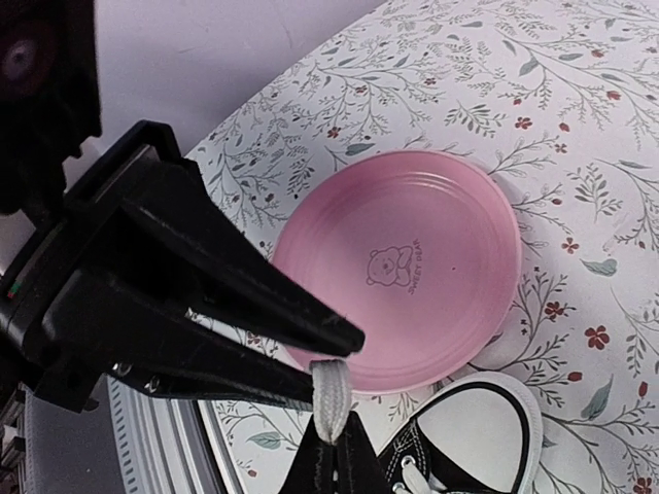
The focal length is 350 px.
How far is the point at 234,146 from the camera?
1.585ft

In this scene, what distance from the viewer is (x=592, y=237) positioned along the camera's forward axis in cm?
20.3

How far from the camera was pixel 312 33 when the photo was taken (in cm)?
58.0

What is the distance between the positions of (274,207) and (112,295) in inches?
11.93

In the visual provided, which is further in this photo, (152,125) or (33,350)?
(152,125)

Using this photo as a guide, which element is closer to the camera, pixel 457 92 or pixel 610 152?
pixel 610 152

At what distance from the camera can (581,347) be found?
177 millimetres

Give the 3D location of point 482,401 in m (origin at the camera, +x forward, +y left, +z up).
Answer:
(0.162, -0.080, -0.083)

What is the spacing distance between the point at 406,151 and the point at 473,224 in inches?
3.34

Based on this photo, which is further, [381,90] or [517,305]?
[381,90]

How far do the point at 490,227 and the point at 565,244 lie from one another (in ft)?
0.191

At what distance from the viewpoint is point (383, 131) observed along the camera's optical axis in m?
0.352

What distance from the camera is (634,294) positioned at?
6.71 inches

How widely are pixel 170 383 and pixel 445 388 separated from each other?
0.481 ft

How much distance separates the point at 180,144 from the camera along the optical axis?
2.013 feet

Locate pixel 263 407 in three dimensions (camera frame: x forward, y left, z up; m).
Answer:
(0.262, 0.055, -0.132)

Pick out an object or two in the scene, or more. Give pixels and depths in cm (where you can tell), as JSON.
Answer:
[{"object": "round pink plastic plate", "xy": [432, 205], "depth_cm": 27.1}, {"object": "thin white lace", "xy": [330, 397]}]

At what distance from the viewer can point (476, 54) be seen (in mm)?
348
